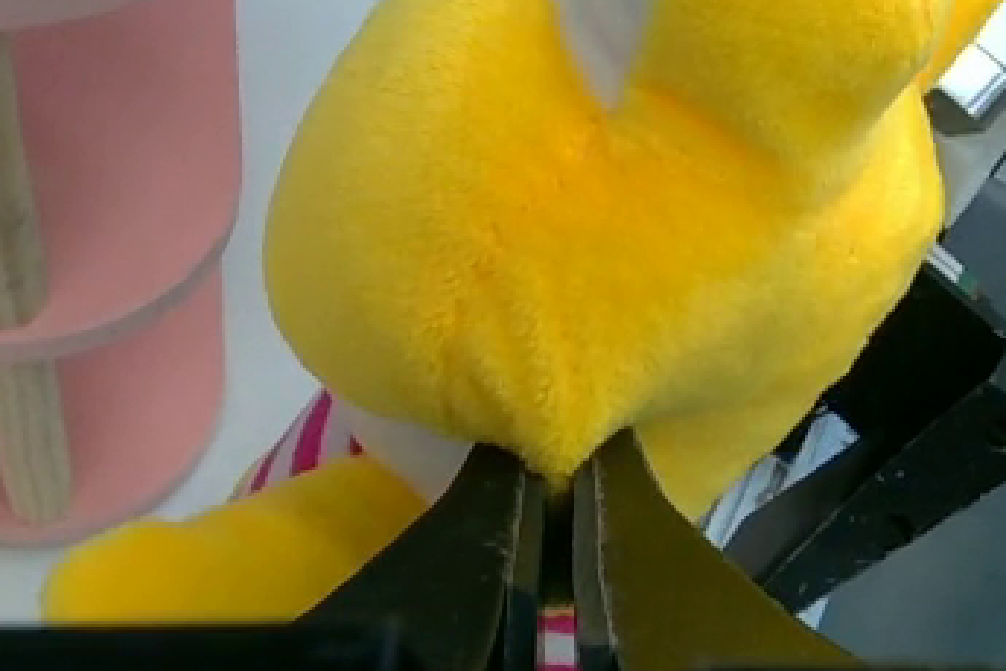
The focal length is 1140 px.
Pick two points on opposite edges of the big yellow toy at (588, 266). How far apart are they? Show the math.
Real span ≈ 7.1 cm
Edges: (311, 113), (818, 394)
Span in the image = sqrt((818 - 311)^2 + (394 - 113)^2) = 580 px
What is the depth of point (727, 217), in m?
0.120
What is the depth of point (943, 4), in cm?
11.1
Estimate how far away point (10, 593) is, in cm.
54.3
